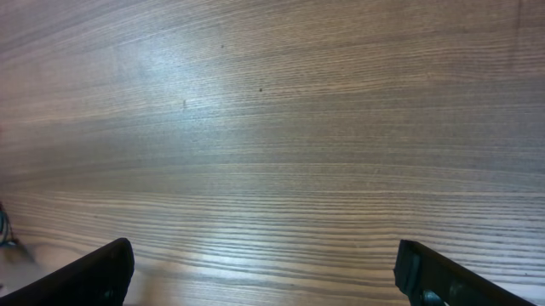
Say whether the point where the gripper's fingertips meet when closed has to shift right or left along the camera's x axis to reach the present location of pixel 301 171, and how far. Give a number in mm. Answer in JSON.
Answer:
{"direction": "right", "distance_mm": 41}

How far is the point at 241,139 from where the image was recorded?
36.8 cm

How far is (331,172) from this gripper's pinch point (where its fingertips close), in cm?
25.9

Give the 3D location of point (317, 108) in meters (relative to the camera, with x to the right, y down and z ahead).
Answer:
(0.057, -0.053, 0.333)

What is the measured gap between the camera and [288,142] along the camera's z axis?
1.150 ft

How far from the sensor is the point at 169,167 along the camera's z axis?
40.9cm

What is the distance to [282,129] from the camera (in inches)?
13.77

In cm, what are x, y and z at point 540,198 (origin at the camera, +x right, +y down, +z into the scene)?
(28.1, 4.8, 28.4)

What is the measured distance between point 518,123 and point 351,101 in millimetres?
166

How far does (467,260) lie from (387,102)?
0.204 metres

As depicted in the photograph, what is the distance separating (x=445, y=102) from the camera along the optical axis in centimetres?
29.3

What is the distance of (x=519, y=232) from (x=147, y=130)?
0.478 metres

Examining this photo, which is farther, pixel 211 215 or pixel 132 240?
pixel 132 240

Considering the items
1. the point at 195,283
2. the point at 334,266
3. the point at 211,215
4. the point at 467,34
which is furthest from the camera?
the point at 195,283

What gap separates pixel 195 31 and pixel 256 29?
0.085 m

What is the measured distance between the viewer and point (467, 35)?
0.909 ft

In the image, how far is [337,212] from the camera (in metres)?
0.349

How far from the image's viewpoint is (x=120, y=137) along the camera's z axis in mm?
424

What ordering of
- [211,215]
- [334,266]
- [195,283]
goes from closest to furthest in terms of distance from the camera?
[334,266] < [211,215] < [195,283]

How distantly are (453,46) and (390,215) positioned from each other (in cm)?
19.7

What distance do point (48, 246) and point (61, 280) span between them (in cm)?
61.1

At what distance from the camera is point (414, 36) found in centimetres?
29.0

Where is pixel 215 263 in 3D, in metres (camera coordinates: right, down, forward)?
(-0.083, 0.170, 0.417)

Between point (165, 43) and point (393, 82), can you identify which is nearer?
point (393, 82)

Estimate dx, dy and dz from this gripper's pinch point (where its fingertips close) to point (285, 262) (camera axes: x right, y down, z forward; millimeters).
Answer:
(22, 118, 287)

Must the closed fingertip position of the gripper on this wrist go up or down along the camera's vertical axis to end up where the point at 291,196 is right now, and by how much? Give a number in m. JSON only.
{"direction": "down", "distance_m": 0.024}
